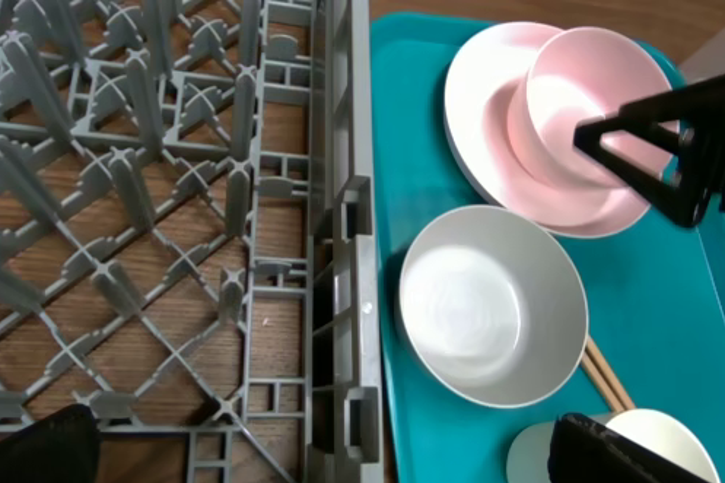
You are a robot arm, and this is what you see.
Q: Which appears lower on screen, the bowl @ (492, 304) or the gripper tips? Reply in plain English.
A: In the picture, the gripper tips appear lower than the bowl @ (492, 304).
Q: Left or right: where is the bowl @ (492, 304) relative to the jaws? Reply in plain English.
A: Right!
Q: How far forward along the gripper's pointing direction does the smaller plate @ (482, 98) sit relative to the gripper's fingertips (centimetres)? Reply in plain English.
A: 32.0 centimeters from the fingertips.
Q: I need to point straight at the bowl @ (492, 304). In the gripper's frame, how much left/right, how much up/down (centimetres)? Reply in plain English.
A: Move 11.3 centimeters to the right and 9.4 centimeters down.
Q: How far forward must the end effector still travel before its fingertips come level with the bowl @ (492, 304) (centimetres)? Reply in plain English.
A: Approx. 20.6 centimeters.
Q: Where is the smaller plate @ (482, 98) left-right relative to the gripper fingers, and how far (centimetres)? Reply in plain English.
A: Around 12.2 centimeters to the right.
